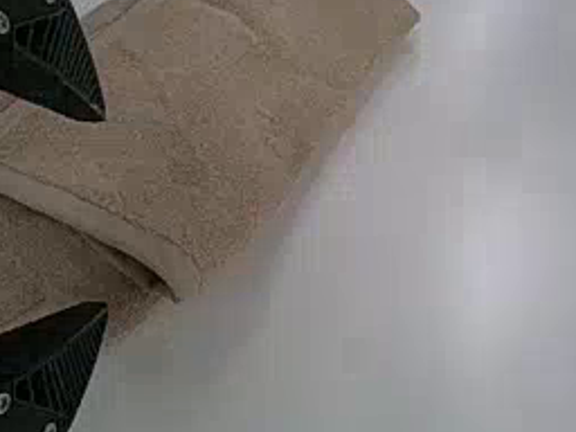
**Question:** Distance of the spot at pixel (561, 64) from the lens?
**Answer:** 50.8 centimetres

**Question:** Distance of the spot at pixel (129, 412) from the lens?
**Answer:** 21.7 centimetres

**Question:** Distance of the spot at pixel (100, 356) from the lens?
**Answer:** 22.4 centimetres

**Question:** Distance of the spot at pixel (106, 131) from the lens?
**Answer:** 26.3 centimetres

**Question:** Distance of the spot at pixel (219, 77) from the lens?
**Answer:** 30.7 centimetres

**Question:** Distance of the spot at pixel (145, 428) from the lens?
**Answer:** 21.6 centimetres

